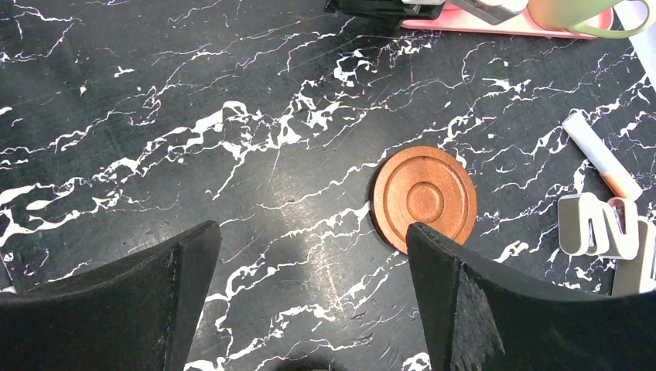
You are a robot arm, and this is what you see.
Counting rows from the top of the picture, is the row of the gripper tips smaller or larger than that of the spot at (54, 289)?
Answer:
The row number is smaller for the gripper tips.
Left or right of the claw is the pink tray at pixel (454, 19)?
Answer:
Pretty sure it's right.
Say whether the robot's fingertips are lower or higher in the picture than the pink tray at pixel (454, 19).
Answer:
In the picture, the robot's fingertips appear lower than the pink tray at pixel (454, 19).
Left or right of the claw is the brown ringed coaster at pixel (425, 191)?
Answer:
Pretty sure it's right.
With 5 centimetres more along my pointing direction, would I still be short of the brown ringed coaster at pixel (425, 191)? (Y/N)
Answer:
Y
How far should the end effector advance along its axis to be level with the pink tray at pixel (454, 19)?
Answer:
28.6 centimetres.
